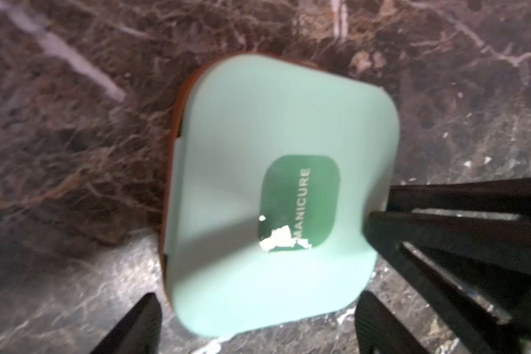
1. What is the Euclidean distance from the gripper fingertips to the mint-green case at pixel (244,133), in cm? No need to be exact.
~6 centimetres.
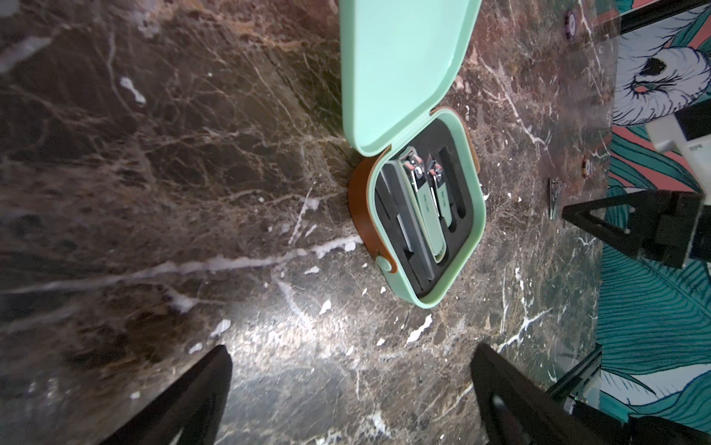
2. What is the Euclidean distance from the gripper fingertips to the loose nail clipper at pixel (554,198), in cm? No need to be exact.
~40 centimetres.
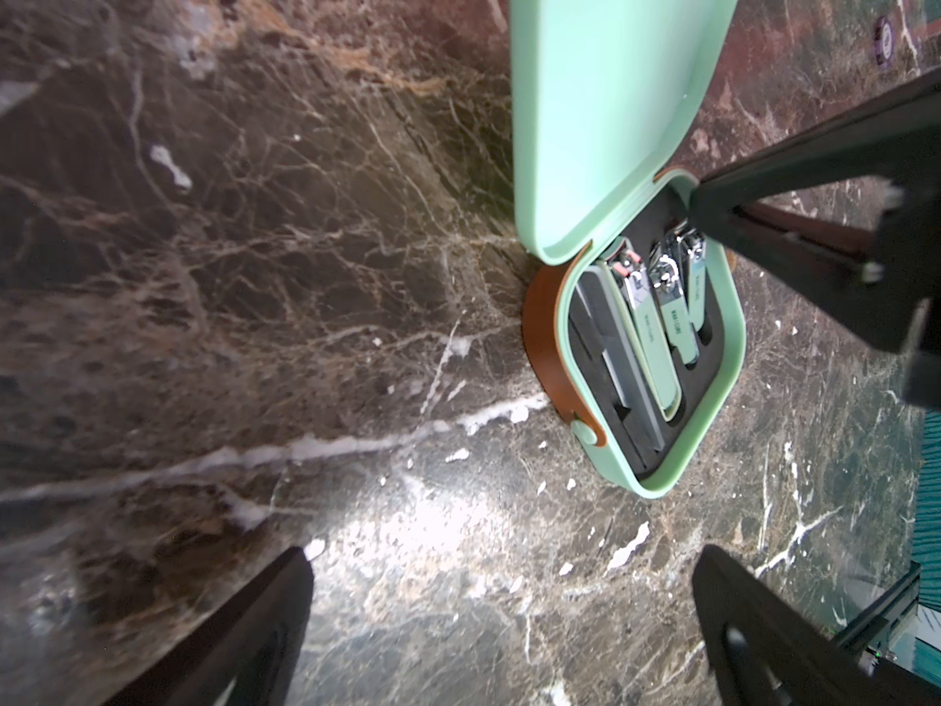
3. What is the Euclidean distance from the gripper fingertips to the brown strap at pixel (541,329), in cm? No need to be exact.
~7 centimetres.
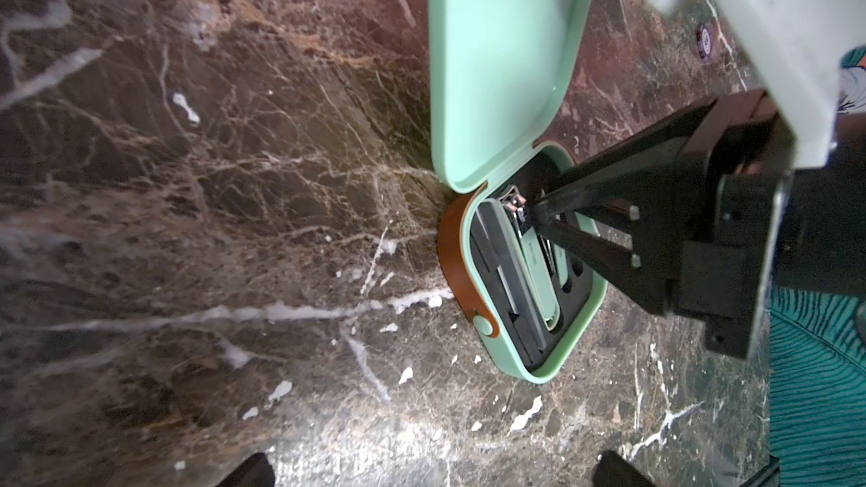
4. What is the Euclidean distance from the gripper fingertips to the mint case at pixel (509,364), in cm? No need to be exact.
~8 centimetres.
